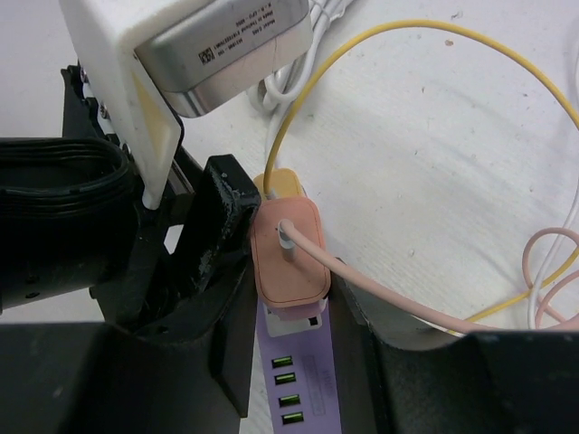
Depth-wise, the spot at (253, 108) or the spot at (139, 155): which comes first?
the spot at (139, 155)
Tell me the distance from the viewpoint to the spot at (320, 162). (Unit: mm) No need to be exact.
I'd say 272 millimeters.
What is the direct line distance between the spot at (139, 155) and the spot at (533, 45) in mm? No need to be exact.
About 308 millimeters, straight-line.
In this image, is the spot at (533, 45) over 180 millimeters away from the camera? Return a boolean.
true
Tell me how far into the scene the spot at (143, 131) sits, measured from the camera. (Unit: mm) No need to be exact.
Roughly 87 millimeters.
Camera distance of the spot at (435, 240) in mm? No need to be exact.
244 millimeters, roughly.
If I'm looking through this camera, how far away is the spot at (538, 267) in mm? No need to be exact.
Estimated at 230 millimeters.
